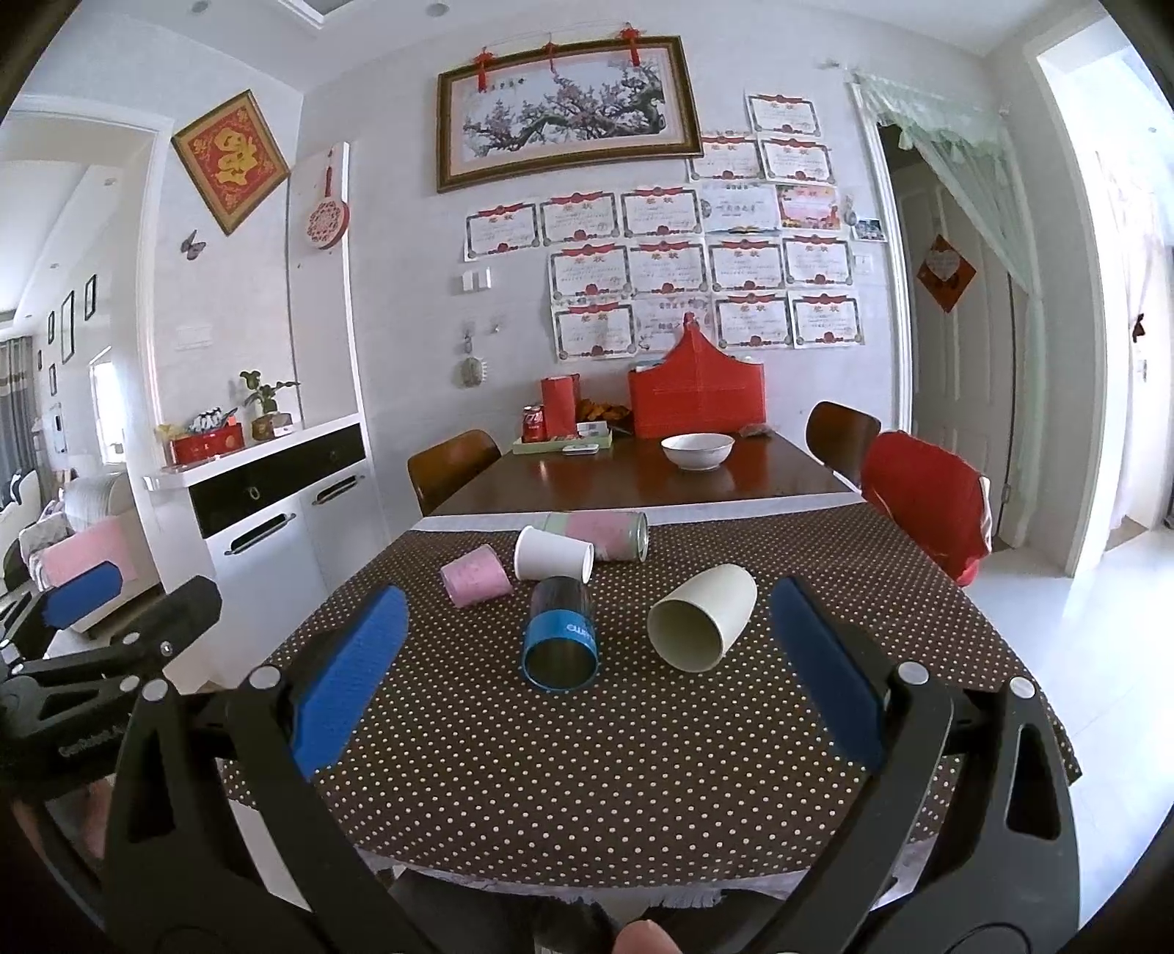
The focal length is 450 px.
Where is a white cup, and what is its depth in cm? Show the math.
Position in the image: (552, 555)
Edge pixels: (512, 552), (593, 556)
Apparent span = √((593 - 512)² + (556 - 552)²) = 81 px
Actual span ≈ 10.3 cm
Depth = focal length × actual span / apparent span = 450 × 10.3 / 81 = 57.2 cm
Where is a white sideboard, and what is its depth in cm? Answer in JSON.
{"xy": [272, 505], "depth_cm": 116.7}
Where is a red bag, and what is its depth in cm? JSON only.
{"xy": [697, 400], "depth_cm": 133.8}
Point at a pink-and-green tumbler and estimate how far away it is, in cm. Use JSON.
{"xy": [599, 533], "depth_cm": 60.3}
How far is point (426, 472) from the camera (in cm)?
109.6
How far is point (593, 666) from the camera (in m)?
0.37
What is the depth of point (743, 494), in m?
0.82
